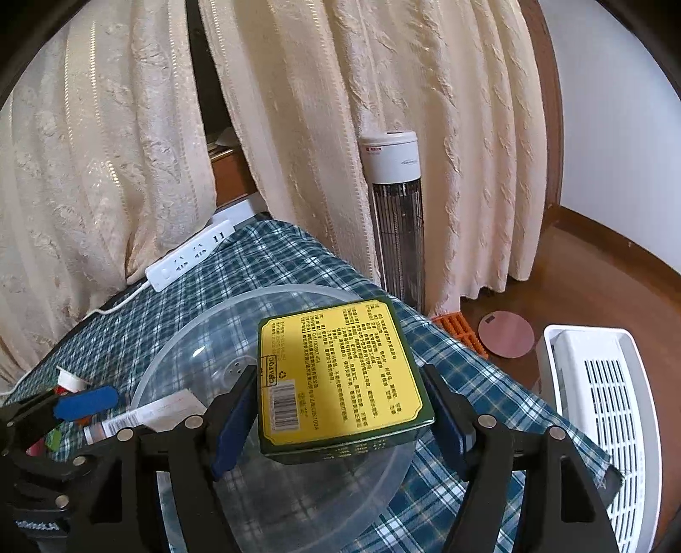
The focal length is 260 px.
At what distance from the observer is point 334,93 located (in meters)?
0.324

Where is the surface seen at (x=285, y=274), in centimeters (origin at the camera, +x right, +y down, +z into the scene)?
(-6.9, -3.0, 31.4)

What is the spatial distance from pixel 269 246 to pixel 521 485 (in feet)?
1.350

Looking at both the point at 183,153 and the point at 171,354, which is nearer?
the point at 171,354

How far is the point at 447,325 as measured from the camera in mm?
1006

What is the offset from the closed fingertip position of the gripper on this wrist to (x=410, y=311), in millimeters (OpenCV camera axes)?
(58, -26, 94)

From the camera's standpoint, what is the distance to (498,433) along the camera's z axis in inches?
2.51

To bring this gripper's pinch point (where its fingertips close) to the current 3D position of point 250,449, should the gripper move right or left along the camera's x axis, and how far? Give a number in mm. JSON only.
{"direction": "left", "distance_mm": 65}

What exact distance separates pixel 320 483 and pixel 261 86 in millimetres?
598

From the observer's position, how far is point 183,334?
215 millimetres

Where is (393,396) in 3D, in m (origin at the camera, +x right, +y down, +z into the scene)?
(0.019, 0.036, 0.090)

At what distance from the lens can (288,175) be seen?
498 mm

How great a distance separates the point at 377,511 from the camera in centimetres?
10.8

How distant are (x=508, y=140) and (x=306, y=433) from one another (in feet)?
3.487

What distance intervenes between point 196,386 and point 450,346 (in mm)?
219

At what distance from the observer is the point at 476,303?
46.08 inches

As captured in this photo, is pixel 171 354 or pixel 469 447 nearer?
pixel 469 447

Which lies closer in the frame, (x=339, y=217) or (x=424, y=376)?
(x=424, y=376)

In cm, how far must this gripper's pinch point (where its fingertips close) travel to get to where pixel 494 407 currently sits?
10.1

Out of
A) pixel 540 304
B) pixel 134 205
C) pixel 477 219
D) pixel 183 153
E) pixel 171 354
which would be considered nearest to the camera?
pixel 171 354

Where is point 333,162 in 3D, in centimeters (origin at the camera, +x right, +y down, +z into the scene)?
(-1.5, -24.0, 41.9)

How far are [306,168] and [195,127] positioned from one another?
9.03 inches

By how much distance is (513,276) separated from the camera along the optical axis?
1150mm

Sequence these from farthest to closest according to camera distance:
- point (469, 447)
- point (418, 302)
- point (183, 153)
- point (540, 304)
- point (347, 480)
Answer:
point (540, 304)
point (418, 302)
point (183, 153)
point (347, 480)
point (469, 447)

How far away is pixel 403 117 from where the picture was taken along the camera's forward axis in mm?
574

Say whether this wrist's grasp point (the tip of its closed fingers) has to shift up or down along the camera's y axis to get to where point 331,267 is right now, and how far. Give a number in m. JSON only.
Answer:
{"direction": "up", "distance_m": 0.073}

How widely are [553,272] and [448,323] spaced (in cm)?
89.9
